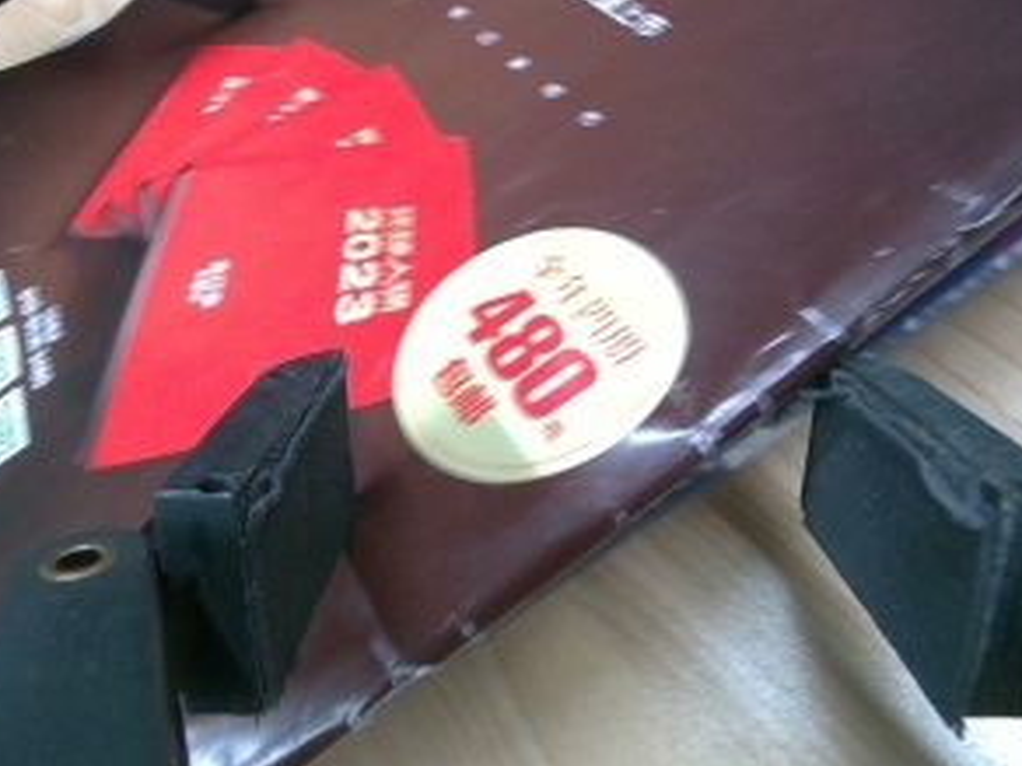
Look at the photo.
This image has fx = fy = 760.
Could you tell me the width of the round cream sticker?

4.6 centimeters.

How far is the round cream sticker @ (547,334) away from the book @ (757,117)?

5.1 centimeters.

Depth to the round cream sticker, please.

11.5 centimeters.

